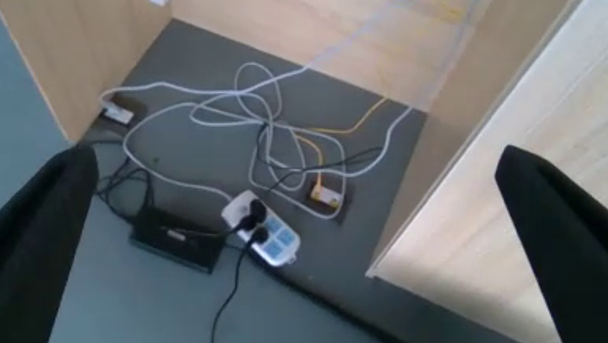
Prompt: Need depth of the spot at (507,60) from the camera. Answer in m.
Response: 0.611 metres

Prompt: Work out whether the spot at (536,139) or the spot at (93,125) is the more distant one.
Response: The spot at (93,125)

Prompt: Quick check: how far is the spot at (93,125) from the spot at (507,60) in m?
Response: 0.865 metres

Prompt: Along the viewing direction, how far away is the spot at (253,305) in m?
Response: 1.023 metres

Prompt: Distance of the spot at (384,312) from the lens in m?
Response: 1.047 metres

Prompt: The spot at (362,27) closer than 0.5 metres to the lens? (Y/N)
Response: N

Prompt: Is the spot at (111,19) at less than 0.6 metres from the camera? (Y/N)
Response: N

